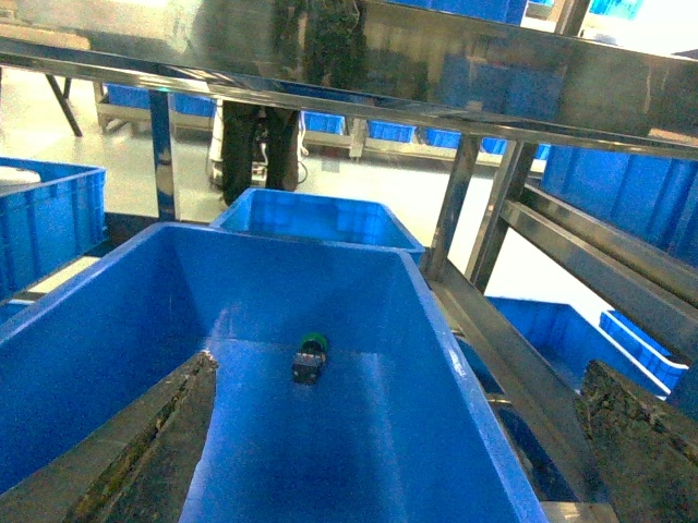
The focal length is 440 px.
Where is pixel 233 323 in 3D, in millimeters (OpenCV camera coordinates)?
(-180, 78, 653)

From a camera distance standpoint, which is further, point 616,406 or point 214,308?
point 214,308

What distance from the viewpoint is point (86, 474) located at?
0.064 m

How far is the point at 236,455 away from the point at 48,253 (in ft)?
1.954

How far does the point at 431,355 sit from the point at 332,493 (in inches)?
6.92

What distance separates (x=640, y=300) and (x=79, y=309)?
2.143 feet

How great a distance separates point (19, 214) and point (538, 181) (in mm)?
1036

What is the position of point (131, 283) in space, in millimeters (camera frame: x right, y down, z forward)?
(-256, 15, 500)

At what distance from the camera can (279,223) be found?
105.4 cm

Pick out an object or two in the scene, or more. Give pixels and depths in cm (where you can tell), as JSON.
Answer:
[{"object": "bin", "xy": [67, 349]}, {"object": "green button", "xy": [310, 357], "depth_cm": 58.5}]

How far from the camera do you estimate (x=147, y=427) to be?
0.074m

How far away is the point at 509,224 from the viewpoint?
0.981m

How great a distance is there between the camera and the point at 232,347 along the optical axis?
64.1 cm

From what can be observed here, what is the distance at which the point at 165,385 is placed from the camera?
0.086 m

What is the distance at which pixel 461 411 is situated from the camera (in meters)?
0.316

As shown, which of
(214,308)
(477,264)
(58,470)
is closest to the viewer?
(58,470)

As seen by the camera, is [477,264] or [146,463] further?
[477,264]

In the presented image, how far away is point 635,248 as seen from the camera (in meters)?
0.632
